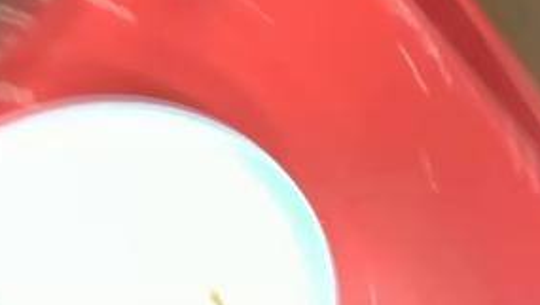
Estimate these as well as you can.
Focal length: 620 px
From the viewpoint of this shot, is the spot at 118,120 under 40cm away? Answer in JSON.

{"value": true}

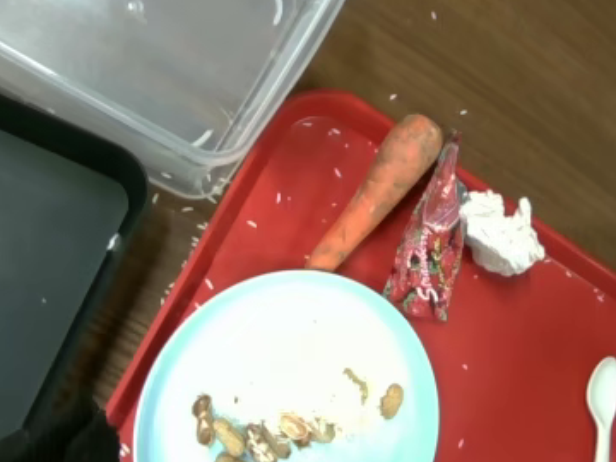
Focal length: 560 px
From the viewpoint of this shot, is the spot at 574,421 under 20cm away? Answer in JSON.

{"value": false}

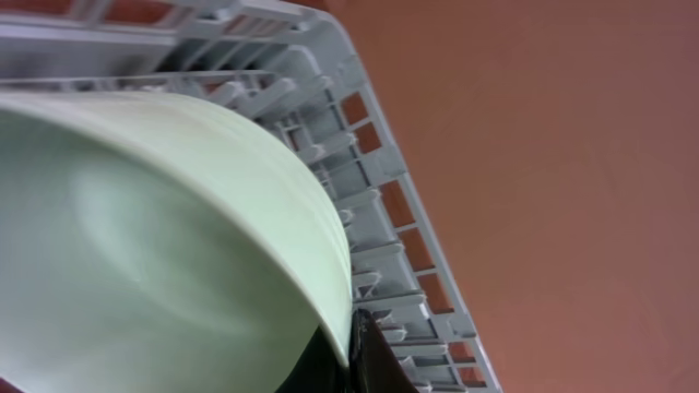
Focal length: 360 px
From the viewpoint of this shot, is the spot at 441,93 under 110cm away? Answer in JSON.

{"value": true}

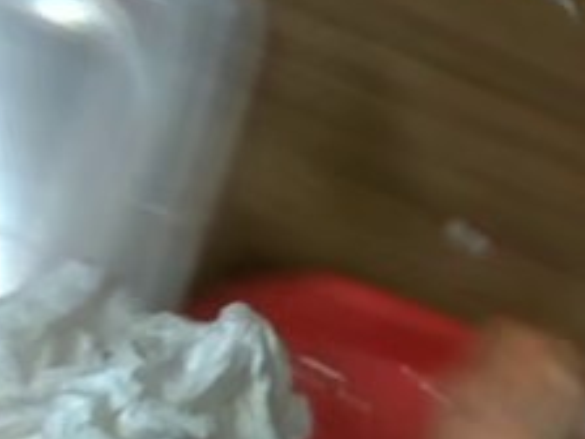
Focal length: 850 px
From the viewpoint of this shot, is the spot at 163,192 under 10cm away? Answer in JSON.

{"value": false}

